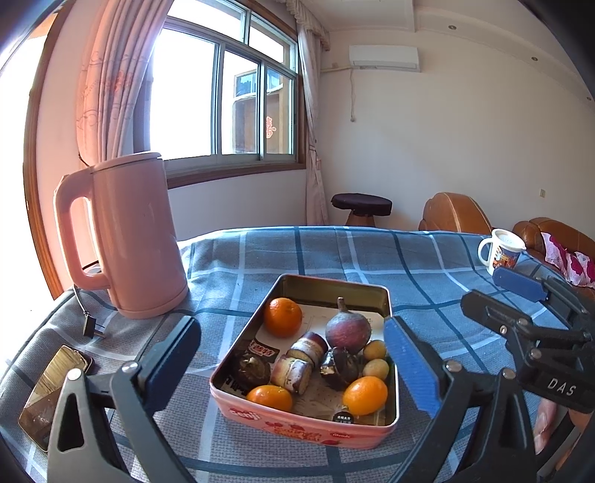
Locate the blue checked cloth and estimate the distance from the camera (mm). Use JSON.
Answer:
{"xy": [428, 268], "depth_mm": 410}

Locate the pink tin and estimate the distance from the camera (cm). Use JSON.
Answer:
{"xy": [305, 427], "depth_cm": 12.9}

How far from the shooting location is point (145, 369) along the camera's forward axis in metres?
0.064

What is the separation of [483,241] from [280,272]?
48.3 centimetres

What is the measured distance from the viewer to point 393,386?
0.510 ft

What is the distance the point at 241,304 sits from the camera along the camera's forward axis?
12.46 inches

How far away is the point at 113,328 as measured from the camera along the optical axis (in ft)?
0.796

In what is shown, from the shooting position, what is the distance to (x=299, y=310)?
262mm

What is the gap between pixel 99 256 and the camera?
0.235m

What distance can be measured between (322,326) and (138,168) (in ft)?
1.026

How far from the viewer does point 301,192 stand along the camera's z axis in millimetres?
2386

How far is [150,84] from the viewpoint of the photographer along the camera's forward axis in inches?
27.83

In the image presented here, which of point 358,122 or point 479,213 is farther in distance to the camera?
point 358,122

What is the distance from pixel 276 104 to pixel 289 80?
1.250 feet

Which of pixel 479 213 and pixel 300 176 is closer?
pixel 479 213

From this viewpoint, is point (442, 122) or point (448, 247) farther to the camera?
point (442, 122)

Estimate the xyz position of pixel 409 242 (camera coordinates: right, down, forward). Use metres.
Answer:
(0.254, -0.026, 0.441)

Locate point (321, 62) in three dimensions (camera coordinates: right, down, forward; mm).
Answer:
(360, -2288, 1977)

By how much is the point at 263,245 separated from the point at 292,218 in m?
1.918
